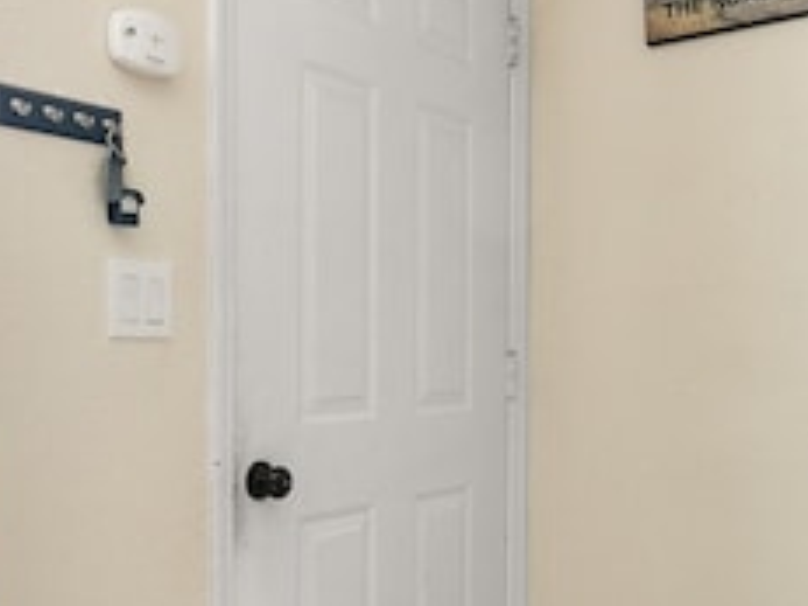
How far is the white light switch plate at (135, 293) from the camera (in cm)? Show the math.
Edge pixels: (139, 258), (139, 339)
Real size ~ 12.6 cm
Size in the image = 339 - 258 = 81 px
Focal length ~ 980 px
Depth = focal length * real size / size in the image = 980 * 12.6 / 81 = 152.4 cm
